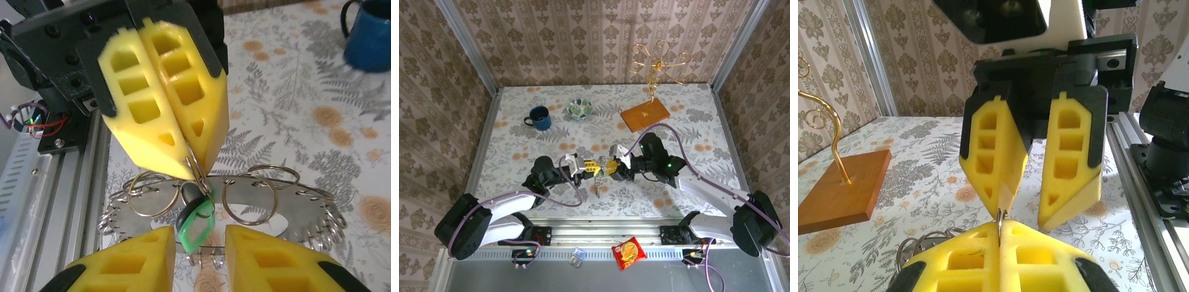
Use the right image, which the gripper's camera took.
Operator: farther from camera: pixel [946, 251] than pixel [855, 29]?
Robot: Nope
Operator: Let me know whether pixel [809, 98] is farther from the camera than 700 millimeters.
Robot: Nope
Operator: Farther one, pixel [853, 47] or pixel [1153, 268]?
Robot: Pixel [853, 47]
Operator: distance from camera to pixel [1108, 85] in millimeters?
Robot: Roughly 137 millimeters
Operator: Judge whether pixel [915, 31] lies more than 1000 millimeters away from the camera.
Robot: Nope
